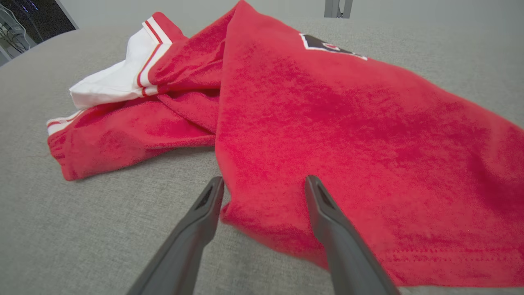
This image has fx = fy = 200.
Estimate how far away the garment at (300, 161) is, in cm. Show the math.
Physical size ≈ 13.0 cm
Edges: (271, 248), (340, 48)
Size in the image = √((340 - 271)² + (248 - 48)²) = 212 px
Depth = focal length · physical size / size in the image = 200 · 13.0 / 212 = 12.3 cm
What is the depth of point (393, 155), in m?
0.112
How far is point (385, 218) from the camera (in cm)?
10.2
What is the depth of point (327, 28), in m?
0.258
